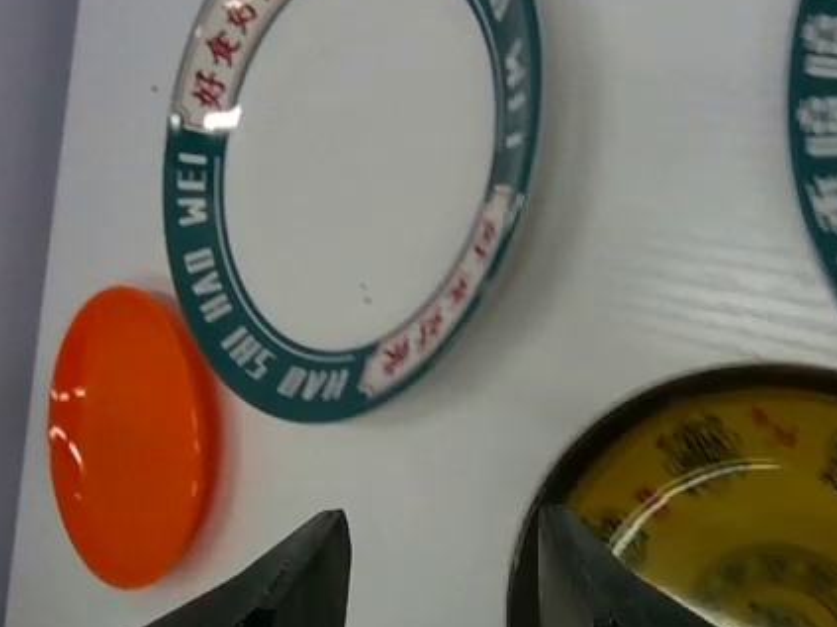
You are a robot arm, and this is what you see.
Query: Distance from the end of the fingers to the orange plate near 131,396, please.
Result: 30.7 centimeters
